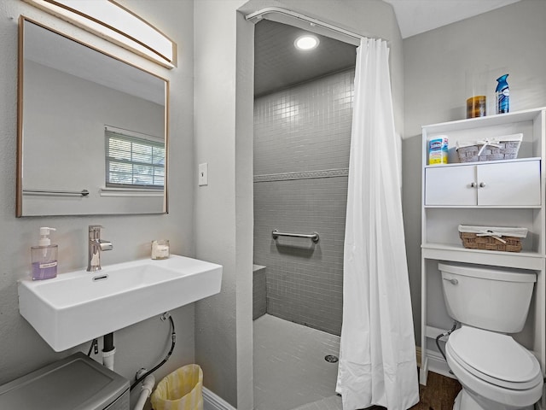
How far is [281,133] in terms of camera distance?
107 inches

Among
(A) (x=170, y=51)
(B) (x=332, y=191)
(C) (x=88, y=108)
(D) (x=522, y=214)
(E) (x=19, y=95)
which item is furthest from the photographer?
(B) (x=332, y=191)

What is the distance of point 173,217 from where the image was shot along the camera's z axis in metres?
1.47

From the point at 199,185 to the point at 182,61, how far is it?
0.70m

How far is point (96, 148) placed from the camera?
1.17 metres

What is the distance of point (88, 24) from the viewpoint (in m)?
1.12

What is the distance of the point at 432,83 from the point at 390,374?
1.99 metres

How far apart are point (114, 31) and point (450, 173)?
6.61 ft

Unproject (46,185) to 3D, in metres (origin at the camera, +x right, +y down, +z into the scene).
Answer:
(-0.86, -0.07, 1.02)

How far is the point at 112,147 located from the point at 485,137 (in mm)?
2266

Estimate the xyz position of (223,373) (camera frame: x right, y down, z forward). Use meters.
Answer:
(-0.25, 0.87, 1.39)

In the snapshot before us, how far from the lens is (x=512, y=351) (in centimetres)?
135

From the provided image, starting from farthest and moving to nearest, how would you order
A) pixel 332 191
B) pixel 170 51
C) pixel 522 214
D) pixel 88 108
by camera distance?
1. pixel 332 191
2. pixel 522 214
3. pixel 170 51
4. pixel 88 108

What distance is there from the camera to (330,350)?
214cm

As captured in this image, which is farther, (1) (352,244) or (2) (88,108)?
(1) (352,244)

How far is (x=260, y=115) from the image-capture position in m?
2.89

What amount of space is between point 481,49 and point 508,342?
186 cm

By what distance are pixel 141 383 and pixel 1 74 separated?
1383 millimetres

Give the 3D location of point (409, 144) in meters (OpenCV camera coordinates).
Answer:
(1.07, -0.47, 2.11)

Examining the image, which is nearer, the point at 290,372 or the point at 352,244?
the point at 352,244

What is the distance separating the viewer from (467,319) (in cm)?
167

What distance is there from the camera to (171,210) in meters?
1.46

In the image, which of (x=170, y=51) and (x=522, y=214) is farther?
(x=522, y=214)
